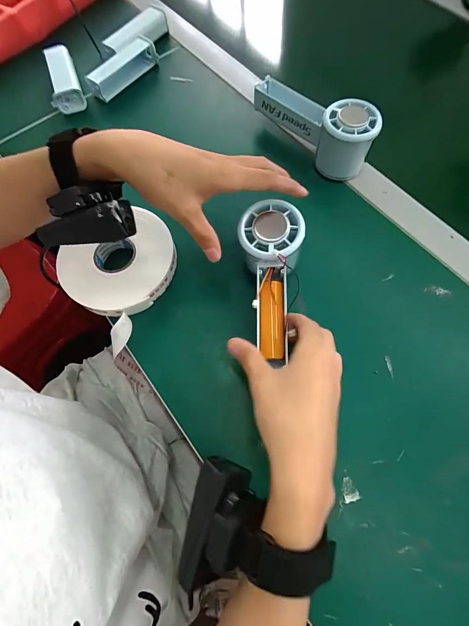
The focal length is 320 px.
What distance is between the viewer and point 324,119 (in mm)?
323

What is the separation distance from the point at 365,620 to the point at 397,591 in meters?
0.030

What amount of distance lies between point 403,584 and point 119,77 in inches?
23.91

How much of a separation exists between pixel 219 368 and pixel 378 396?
143 mm

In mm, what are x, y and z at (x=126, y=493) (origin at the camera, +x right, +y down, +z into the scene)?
(-97, 162, 287)

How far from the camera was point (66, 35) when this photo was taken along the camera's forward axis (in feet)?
1.507

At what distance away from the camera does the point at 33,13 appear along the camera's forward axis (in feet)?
1.503

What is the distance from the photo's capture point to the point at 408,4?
54.0 centimetres

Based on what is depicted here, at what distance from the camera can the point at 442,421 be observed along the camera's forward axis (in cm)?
27.0

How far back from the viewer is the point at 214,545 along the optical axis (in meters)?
0.188

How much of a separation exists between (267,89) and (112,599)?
48.1cm

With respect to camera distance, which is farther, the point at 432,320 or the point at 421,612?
the point at 432,320

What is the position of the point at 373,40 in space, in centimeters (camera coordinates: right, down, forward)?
(27.6, -54.1, 63.6)

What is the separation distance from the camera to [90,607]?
0.606 ft

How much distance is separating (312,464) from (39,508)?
0.537 feet

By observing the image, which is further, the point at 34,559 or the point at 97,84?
the point at 97,84

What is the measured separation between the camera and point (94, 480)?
0.261m

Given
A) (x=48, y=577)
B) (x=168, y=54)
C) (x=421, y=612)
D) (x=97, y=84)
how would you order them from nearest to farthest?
1. (x=48, y=577)
2. (x=421, y=612)
3. (x=97, y=84)
4. (x=168, y=54)

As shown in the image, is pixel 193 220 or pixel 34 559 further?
pixel 193 220

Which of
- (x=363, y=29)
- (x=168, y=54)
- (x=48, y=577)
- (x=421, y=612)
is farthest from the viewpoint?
(x=363, y=29)

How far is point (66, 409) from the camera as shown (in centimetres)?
32.6

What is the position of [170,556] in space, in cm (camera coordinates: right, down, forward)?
(-7.3, 27.4, 36.2)

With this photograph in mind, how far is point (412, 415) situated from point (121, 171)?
303mm
